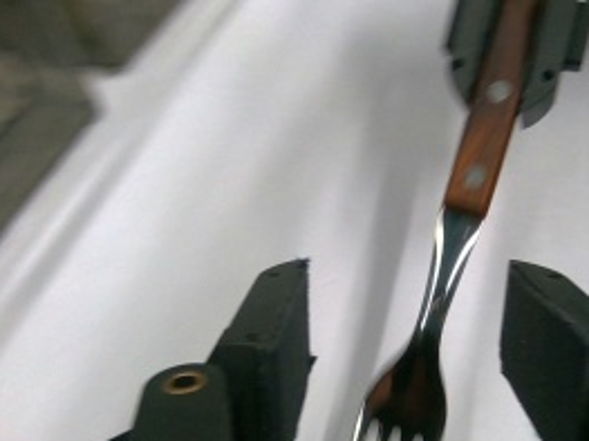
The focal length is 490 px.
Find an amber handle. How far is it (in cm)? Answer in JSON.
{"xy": [498, 88], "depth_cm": 13.6}
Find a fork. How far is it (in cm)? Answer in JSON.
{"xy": [406, 404], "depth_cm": 13.6}
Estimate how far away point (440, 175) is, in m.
0.23
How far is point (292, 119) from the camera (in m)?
0.24
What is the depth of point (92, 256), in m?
0.19
